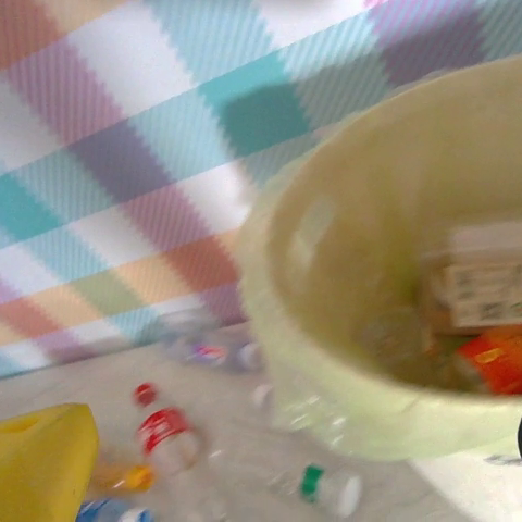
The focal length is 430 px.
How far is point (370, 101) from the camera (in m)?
0.424
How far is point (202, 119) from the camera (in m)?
0.442
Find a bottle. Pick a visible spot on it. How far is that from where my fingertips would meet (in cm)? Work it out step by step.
Where the fingertips would meet: at (308, 423), depth ≈ 9.3 cm
Bottle: at (170, 440), depth ≈ 50.1 cm
Forward = object depth − fingertip depth = 50.1 − 9.3 = 40.8 cm
Right of the fingertips ≈ -15.6 cm
Down from the fingertips ≈ 17.6 cm
Total distance = √(forward² + right² + down²) = √(40.8² + (-15.6)² + 17.6²) = 47.1 cm
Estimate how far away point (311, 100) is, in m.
0.425
